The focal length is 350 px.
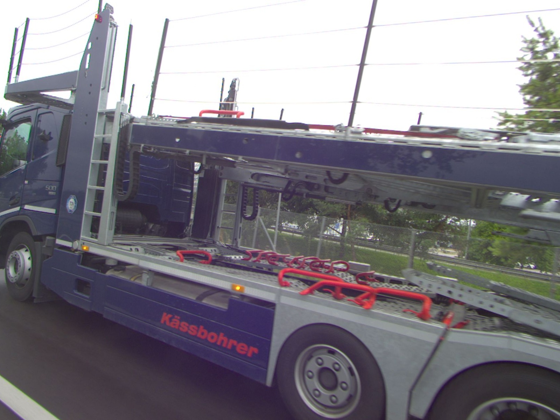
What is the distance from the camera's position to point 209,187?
5.64 m

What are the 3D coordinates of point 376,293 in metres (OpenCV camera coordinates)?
(1.22, 1.02, 4.46)

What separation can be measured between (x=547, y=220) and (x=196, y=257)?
13.0 ft

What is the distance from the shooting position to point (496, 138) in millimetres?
2026

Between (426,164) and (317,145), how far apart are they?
724 mm

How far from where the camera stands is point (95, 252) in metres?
3.59

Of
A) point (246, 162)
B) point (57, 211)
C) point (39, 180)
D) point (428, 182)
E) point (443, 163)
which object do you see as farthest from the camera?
point (39, 180)

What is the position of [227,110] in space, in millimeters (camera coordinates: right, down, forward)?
(-447, -807, 2908)

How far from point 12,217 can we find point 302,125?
428 centimetres

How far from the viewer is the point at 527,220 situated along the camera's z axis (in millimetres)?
3955

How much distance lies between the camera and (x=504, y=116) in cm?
192

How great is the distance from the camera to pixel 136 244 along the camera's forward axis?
352 centimetres

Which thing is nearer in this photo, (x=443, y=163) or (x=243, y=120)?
(x=443, y=163)

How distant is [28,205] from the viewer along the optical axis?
4.34 m

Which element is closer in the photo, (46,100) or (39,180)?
(39,180)

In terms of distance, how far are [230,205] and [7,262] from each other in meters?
3.22

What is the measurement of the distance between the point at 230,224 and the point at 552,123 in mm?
4383

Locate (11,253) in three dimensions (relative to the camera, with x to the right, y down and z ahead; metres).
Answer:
(-3.68, 0.58, 4.53)

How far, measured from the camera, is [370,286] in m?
4.01

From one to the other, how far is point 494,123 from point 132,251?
10.1 ft

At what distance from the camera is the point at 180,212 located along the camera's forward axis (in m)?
5.21

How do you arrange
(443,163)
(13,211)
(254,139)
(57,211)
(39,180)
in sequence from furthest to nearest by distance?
(13,211) > (39,180) > (57,211) > (254,139) > (443,163)

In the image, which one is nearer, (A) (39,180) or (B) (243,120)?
(B) (243,120)
